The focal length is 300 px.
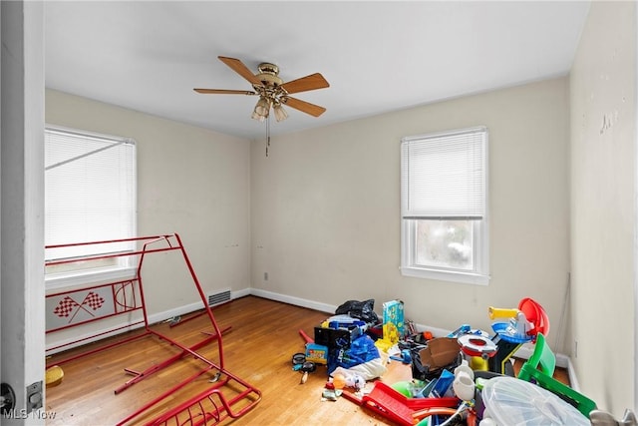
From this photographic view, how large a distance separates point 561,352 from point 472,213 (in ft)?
4.48

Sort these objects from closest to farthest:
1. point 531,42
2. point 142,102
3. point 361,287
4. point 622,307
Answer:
point 622,307
point 531,42
point 142,102
point 361,287

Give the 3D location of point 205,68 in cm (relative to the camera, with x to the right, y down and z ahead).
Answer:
(-90, -115, 236)

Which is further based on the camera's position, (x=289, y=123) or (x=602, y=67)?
(x=289, y=123)

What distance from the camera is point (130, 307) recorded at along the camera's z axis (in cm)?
334

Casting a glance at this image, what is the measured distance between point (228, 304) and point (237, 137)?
8.24ft

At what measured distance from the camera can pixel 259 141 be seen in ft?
15.3

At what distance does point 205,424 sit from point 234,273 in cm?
281

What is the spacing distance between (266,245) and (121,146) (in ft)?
7.49

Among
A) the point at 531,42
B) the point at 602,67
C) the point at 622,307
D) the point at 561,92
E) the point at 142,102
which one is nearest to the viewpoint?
the point at 622,307

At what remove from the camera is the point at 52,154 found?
2787 mm

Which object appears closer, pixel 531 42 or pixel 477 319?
pixel 531 42

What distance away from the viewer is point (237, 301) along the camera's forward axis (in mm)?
4426

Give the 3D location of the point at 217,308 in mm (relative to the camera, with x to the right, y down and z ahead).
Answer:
(-1405, 1329, 4105)

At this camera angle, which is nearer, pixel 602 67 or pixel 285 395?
pixel 602 67

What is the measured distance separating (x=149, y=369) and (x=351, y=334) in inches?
68.9

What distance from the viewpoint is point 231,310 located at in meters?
4.03

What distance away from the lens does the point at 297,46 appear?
2.05 m

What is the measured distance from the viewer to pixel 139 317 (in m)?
3.44

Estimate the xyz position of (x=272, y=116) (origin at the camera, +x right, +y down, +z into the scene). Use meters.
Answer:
(-0.57, -1.18, 3.60)

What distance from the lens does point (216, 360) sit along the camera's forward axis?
270 centimetres

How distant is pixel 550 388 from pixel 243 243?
403 centimetres

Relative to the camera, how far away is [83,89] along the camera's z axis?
2760 mm
